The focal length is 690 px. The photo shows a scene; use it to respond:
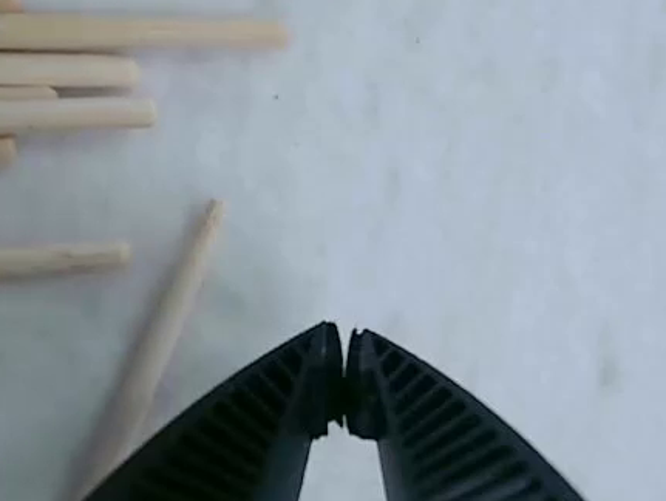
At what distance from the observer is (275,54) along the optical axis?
0.163 m

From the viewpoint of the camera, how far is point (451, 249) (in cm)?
17.6

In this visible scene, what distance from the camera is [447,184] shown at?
0.577 ft

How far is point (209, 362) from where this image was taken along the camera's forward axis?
6.11 inches

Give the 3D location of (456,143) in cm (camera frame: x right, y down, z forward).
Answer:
(3.2, -2.8, 17.7)

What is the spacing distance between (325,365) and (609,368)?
10.1cm

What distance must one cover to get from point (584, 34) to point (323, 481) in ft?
0.451

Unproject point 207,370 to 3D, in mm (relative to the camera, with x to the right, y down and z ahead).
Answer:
(-27, 26, 155)

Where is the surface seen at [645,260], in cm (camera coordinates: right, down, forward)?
(8.9, 0.3, 19.3)

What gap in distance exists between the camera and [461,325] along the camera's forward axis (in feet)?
0.575

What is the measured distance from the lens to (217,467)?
9.8 centimetres

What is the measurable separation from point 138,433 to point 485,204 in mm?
99

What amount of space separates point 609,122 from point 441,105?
5.3 cm

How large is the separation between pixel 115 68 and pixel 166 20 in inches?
0.58

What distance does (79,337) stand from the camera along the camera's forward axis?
5.82 inches

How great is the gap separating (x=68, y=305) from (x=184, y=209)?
0.031 meters

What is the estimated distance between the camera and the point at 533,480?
9.3 cm

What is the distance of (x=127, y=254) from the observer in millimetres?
150
